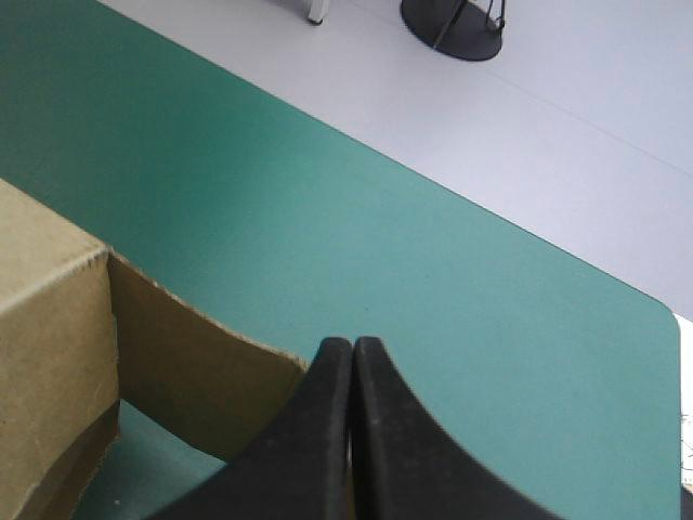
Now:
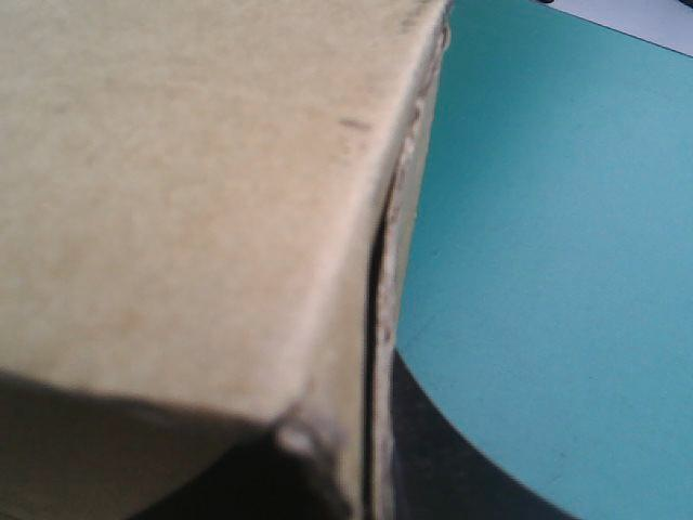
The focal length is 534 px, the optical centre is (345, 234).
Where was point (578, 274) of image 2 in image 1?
[277, 277]
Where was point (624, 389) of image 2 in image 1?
[292, 332]
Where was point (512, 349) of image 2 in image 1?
[240, 317]
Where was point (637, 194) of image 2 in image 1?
[312, 233]
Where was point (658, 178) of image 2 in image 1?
[324, 224]
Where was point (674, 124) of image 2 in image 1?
[337, 193]
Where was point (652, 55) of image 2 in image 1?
[332, 150]
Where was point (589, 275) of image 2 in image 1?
[283, 278]
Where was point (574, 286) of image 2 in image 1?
[275, 284]
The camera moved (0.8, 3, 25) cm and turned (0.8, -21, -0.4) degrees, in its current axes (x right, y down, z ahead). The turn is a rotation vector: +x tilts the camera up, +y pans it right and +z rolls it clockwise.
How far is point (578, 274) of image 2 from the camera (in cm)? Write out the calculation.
Match in image 1: (277, 277)
Lens distortion: small
Without the rotation = (277, 277) rotated by (-0.8, 21, 0.4) degrees = (475, 286)
Disparity in x = 475 − 578 = -103 px
Pixels from centre = 475 − 345 = 130 px
Depth = (focal length × move right − pixels from centre × move ahead) / disparity = (534 × 0.8 − 130 × 25) / (-103) = (427.2 − 3250) / (-103) = -2822.8 / (-103) = 27.4 cm
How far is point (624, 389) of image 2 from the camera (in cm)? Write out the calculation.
Match in image 1: (292, 332)
Lens distortion: small
Without the rotation = (292, 332) rotated by (-0.8, 21, 0.4) degrees = (491, 343)
Disparity in x = 491 − 624 = -133 px
Pixels from centre = 491 − 345 = 146 px
Depth = (focal length × move right − pixels from centre × move ahead) / disparity = (534 × 0.8 − 146 × 25) / (-133) = (427.2 − 3650) / (-133) = -3222.8 / (-133) = 24.2 cm
